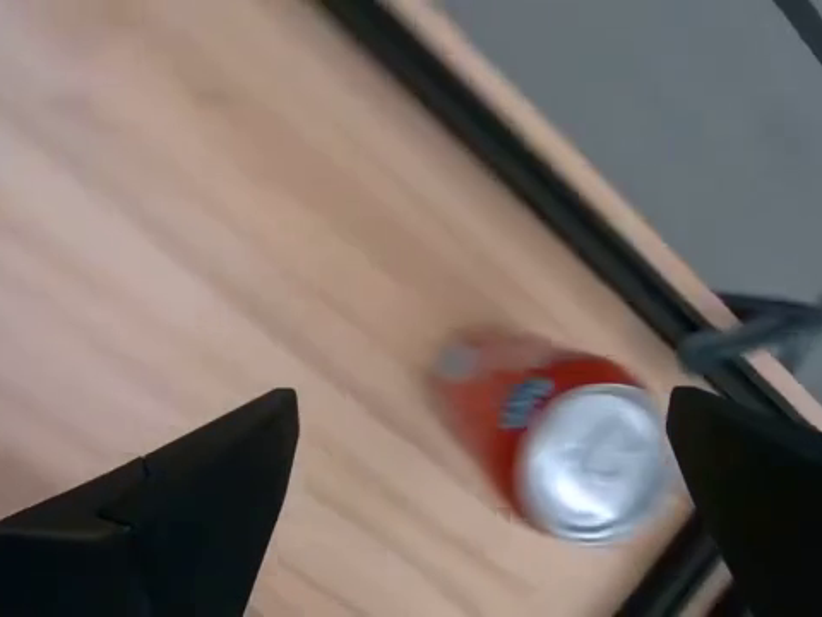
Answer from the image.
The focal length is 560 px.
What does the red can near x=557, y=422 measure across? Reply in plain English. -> The red can near x=557, y=422 is roughly 2.3 inches across.
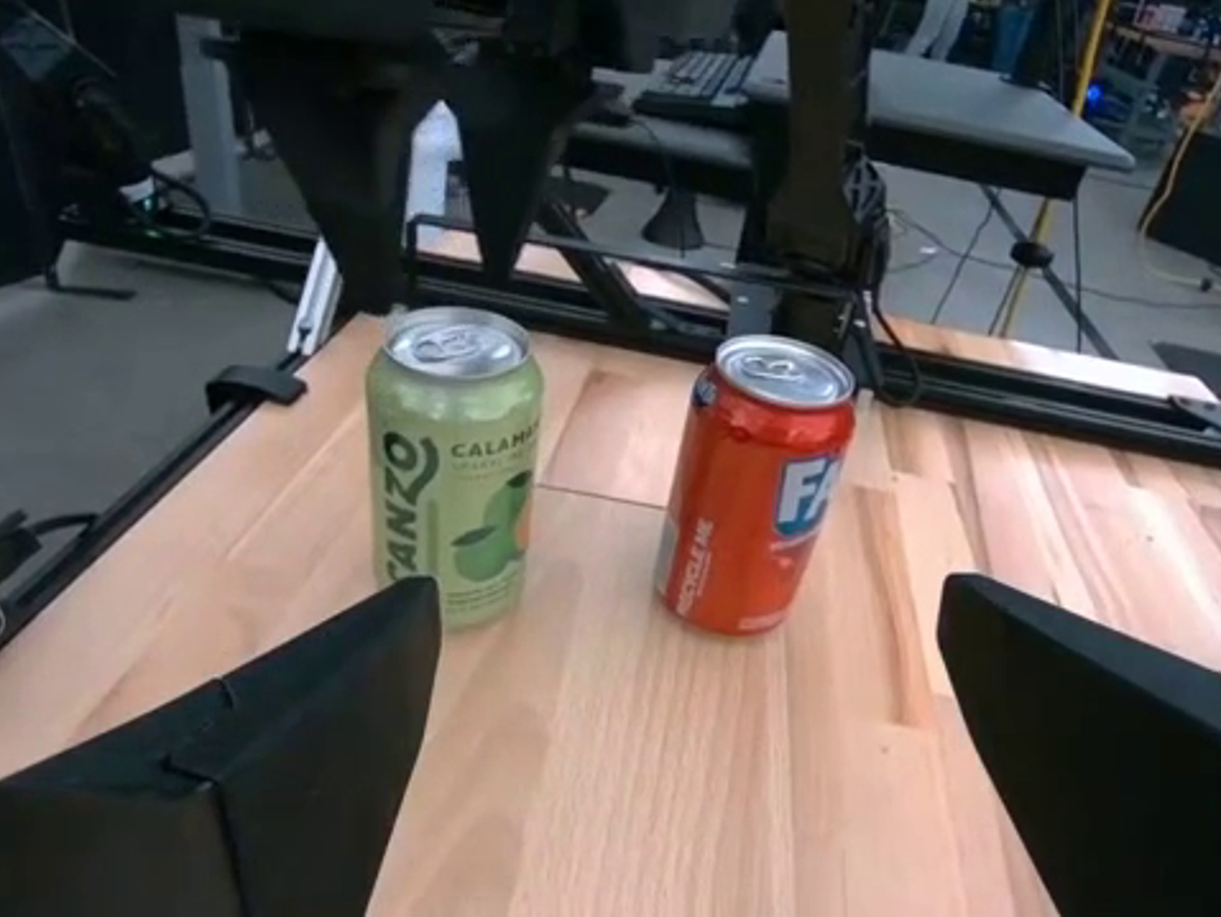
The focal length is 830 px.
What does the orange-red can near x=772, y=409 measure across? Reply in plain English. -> The orange-red can near x=772, y=409 is roughly 2.4 inches across.
